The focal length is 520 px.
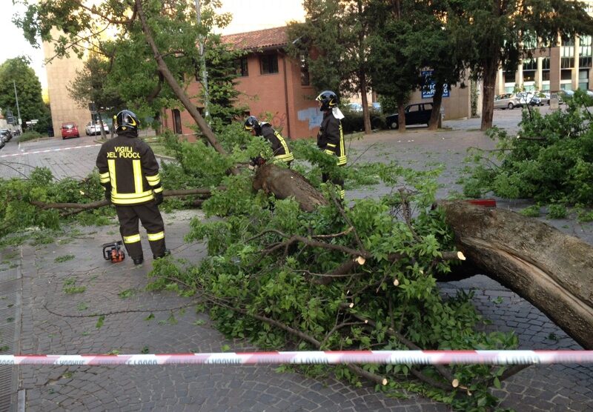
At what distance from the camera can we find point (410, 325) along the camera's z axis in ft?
12.0

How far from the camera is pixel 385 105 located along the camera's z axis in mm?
34531

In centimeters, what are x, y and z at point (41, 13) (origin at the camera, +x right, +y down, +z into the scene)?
(-375, -283, 763)

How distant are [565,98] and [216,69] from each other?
15741 mm

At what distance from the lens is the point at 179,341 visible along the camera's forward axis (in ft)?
13.9

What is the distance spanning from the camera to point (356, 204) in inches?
147

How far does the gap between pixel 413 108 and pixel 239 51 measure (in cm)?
2429

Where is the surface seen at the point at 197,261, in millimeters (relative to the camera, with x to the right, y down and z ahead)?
(-1228, 686, 6430)

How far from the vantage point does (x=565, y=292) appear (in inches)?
117

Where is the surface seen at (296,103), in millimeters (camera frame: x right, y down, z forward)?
(22, -5996, 30250)

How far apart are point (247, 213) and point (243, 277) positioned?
0.92 m

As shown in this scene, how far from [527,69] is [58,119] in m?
58.4

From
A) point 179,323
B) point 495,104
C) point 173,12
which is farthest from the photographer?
point 495,104

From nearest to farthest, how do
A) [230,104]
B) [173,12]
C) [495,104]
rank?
[173,12] < [230,104] < [495,104]

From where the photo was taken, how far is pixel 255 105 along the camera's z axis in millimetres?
32250

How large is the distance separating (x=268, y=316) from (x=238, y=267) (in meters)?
0.66

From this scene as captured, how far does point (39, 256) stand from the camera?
7.39m

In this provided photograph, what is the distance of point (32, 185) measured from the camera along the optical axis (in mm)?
6504

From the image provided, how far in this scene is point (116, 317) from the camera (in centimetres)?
485

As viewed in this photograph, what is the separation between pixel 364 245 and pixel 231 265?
1469 millimetres

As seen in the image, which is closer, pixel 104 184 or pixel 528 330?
pixel 528 330

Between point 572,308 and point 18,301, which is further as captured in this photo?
point 18,301

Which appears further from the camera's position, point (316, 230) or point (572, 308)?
point (316, 230)
